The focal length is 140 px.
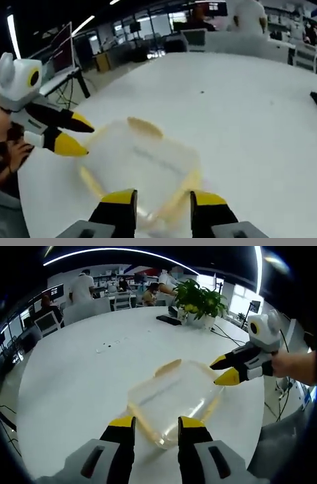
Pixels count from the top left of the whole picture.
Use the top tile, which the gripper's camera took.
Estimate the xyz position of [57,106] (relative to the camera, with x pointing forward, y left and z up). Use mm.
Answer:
(205, 177, 24)

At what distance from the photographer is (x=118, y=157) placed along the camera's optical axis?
0.27 metres

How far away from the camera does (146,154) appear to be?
10.15 inches

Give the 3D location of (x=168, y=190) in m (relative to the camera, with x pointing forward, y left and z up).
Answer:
(0.191, -0.015, -0.105)

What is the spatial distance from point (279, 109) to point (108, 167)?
1.403ft

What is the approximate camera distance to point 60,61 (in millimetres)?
611

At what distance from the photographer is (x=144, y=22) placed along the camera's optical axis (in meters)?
4.16

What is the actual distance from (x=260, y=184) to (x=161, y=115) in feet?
0.87

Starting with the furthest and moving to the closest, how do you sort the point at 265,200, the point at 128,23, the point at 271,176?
the point at 128,23, the point at 271,176, the point at 265,200

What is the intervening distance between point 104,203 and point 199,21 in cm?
234.8

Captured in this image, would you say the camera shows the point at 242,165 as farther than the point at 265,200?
Yes

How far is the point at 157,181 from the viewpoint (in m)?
0.21

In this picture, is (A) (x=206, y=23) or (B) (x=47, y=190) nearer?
(B) (x=47, y=190)

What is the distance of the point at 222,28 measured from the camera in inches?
95.37

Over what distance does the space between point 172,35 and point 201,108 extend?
4883 millimetres

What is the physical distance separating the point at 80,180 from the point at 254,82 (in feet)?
1.90

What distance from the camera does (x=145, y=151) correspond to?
26.4 centimetres

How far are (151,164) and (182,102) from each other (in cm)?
20.2

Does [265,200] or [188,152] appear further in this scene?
[188,152]

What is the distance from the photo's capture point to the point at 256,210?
0.13 meters

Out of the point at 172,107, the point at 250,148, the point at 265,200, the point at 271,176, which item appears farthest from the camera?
the point at 172,107

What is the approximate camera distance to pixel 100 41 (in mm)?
4479

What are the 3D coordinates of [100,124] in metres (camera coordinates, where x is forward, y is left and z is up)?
(0.385, 0.166, -0.014)
